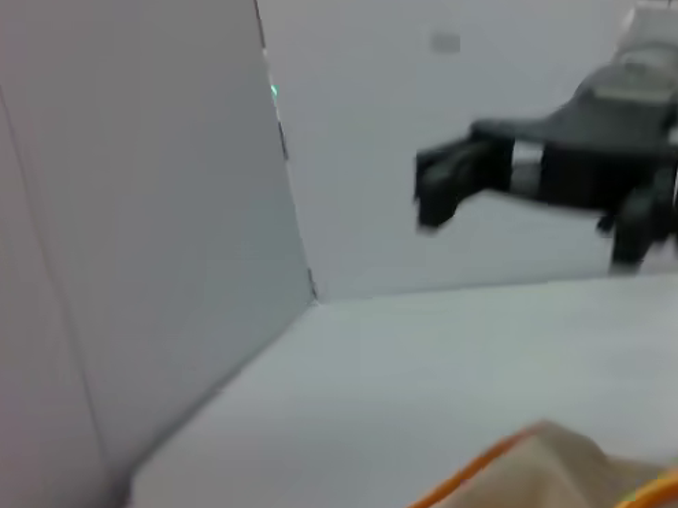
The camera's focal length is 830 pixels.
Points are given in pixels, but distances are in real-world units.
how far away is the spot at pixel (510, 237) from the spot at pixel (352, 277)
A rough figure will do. 8 inches.
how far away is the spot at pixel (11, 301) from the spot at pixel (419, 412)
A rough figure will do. 12 inches.
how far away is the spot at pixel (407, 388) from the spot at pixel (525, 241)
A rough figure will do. 11 inches.
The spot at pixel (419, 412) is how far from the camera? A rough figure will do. 26 inches.
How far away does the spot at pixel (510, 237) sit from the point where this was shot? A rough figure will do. 36 inches.
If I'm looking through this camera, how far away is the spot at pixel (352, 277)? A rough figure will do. 39 inches.
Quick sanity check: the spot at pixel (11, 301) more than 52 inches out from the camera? No.
